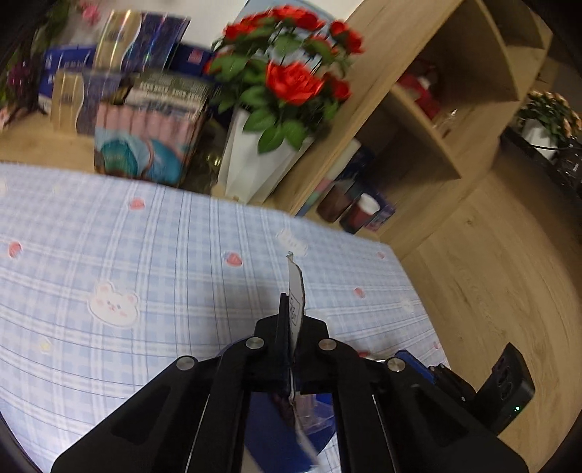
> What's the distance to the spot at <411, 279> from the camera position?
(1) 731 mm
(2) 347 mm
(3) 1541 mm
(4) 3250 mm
(1) 731 mm
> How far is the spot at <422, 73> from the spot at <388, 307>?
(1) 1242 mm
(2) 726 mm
(2) 726 mm
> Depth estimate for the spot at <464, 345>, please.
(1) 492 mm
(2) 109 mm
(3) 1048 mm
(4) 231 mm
(1) 492 mm
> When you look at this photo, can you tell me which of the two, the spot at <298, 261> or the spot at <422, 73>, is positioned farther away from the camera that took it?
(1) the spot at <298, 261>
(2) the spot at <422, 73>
(2) the spot at <422, 73>
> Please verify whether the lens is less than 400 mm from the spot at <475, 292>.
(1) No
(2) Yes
(1) No
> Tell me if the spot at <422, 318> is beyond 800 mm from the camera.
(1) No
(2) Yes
(1) No
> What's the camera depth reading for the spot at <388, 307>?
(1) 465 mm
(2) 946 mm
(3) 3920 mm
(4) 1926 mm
(1) 465 mm
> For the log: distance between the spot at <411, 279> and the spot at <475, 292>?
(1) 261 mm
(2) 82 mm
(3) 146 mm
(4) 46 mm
(1) 261 mm
